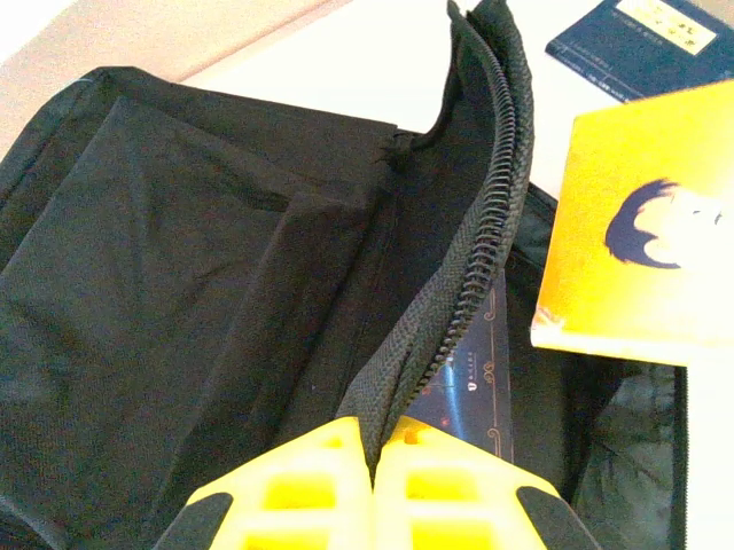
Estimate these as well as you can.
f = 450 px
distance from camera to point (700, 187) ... 21.4cm
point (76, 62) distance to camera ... 38.4cm
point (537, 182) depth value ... 38.2cm
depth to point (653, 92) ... 41.3cm
